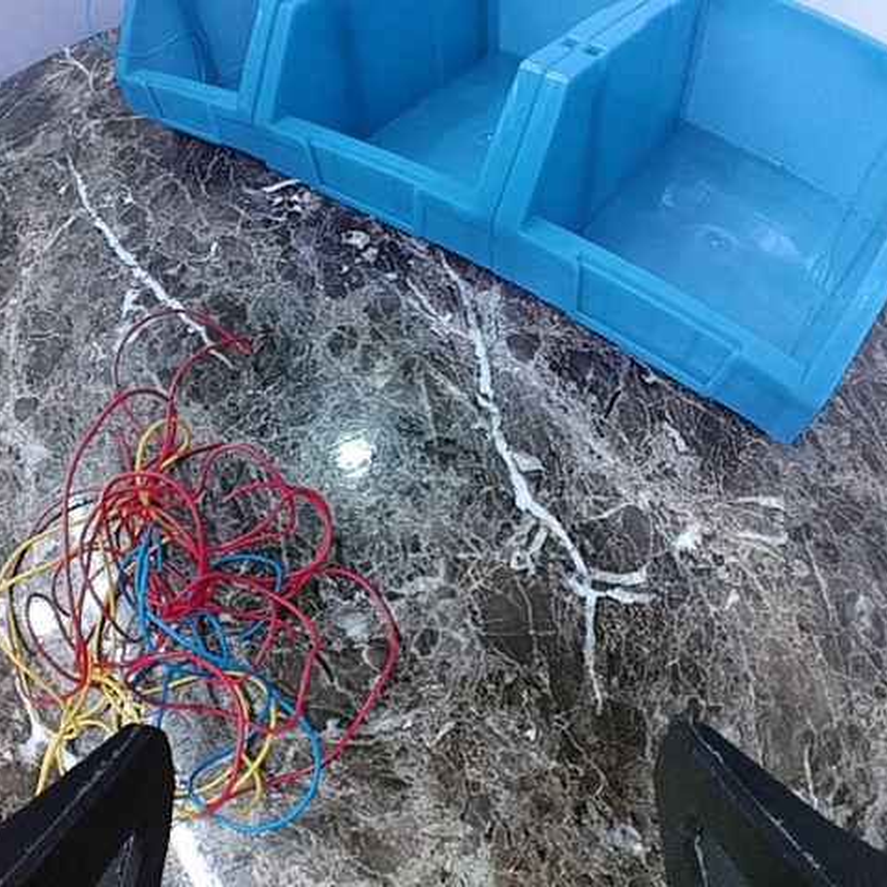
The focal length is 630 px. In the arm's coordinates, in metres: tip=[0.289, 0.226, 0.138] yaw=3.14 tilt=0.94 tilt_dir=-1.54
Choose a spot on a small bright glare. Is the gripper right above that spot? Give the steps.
Small bright glare: at (355, 451)
Where the gripper would land: (429, 763)
Gap right in the image: about -0.030 m
Gap up in the image: about 0.127 m
Image right, in the arm's axes = (cos(yaw), sin(yaw)) = (cos(3.14), sin(3.14)) = (-1.000, 0.002)
Image up, in the arm's axes = (-sin(yaw), cos(yaw)) = (-0.002, -1.000)
Move = gap right * image right + gap up * image up = -0.030 * (-1.000, 0.002) + 0.127 * (-0.002, -1.000) = (0.030, -0.127) m
New position = tip + move = (0.289, 0.226) + (0.030, -0.127) = (0.319, 0.099) m
Length of the move = sqrt(0.030^2 + (-0.127)^2) = 0.130 m
Lined up (within 0.02 m)? 0.130 >= 0.02, so no
